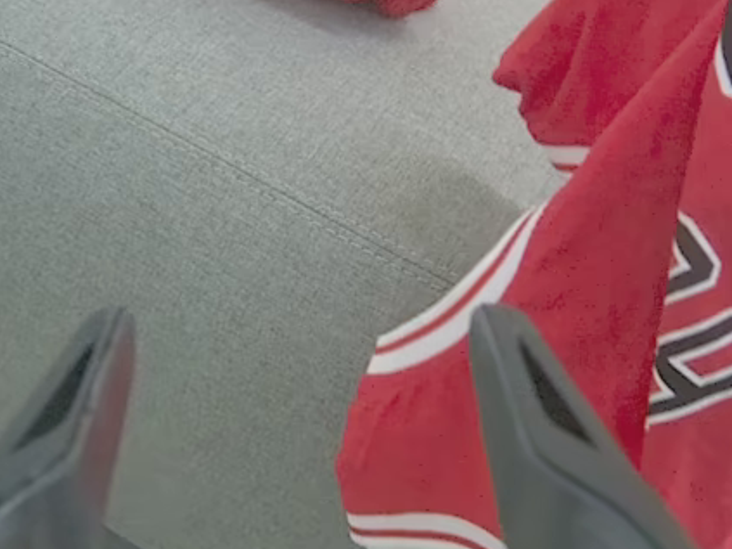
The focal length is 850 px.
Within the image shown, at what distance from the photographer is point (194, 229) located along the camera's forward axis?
1.217ft

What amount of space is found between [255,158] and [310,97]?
0.048 metres

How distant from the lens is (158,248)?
1.223ft

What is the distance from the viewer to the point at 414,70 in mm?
450

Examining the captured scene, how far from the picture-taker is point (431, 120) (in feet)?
1.382

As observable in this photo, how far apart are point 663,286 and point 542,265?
3.5 cm

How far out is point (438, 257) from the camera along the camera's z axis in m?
0.373

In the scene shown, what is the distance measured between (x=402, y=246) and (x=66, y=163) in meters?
0.158

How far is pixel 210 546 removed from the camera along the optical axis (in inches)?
16.71

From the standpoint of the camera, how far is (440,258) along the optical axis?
0.372 m

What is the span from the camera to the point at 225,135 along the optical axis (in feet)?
1.250

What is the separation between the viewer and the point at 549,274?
10.49 inches

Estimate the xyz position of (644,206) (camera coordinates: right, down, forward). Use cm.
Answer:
(8.2, -2.0, 25.6)

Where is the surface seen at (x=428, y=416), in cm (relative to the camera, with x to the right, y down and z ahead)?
(2.1, 5.0, 30.3)

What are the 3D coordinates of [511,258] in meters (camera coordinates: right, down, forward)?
(0.046, -0.005, 0.277)

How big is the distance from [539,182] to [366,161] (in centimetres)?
9.0

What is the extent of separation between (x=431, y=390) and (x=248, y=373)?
105 millimetres
